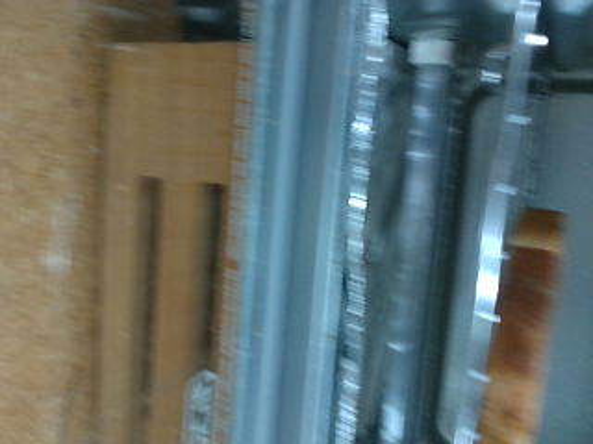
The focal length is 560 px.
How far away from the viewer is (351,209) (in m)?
0.176

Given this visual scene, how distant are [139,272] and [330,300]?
0.067 meters

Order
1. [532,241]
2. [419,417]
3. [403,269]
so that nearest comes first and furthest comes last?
[532,241] < [403,269] < [419,417]

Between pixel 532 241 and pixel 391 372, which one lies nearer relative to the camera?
pixel 532 241

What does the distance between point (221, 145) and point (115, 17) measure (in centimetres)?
5.8

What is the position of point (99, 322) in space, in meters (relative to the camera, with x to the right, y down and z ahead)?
(-0.074, 0.037, 0.204)

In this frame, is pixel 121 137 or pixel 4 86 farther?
pixel 121 137

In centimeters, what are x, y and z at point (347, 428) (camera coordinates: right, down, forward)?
(1.4, 7.1, 19.3)

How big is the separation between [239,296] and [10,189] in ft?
0.239

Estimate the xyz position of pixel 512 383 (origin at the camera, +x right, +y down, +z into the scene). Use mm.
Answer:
(59, 47, 162)

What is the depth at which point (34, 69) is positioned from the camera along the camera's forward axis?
16.5cm

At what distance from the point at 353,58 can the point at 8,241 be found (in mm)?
114

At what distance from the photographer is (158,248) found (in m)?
0.192

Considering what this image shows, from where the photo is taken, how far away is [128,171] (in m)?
0.191

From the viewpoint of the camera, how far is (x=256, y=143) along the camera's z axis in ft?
0.514

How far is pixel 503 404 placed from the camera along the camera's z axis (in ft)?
0.539

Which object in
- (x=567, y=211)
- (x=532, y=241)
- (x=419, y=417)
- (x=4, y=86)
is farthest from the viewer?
(x=567, y=211)

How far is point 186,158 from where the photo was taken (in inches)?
7.20

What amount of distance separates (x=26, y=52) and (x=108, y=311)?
90 millimetres

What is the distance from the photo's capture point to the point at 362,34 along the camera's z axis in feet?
0.547

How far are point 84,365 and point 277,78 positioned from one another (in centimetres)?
12.2

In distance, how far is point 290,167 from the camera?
0.169 m

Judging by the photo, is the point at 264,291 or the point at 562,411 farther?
the point at 562,411
